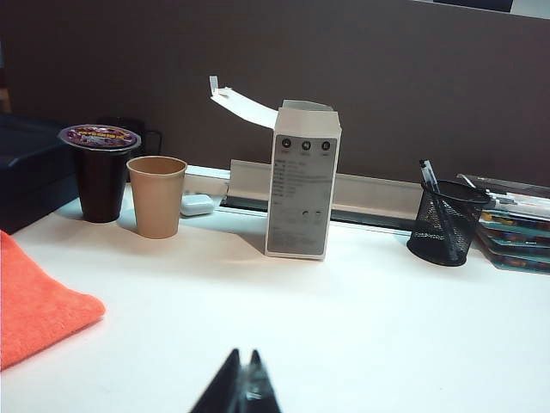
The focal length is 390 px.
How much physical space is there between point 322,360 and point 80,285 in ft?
0.847

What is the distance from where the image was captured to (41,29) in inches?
25.90

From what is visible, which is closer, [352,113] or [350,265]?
[350,265]

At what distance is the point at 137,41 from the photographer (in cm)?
66.0

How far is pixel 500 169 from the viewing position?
2.356ft

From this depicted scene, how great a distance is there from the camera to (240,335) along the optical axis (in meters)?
0.365

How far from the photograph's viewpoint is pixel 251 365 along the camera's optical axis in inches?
13.08

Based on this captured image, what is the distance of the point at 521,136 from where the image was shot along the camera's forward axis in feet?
2.270

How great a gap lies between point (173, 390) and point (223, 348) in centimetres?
5.7

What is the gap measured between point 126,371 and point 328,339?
17.9 cm

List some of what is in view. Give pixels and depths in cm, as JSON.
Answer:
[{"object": "opened box", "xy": [300, 181], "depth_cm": 46.6}, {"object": "paper cup", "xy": [156, 195], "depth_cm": 48.6}]

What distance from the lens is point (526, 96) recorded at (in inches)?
26.17

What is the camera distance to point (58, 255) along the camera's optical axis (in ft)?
1.480

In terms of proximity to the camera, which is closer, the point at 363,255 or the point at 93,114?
the point at 363,255

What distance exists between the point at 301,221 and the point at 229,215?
0.536 feet

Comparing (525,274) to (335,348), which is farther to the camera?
(525,274)

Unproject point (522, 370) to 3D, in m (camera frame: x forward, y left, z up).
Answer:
(0.368, -0.226, -0.153)

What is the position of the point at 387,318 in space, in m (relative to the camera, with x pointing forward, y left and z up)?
(0.416, -0.111, -0.118)
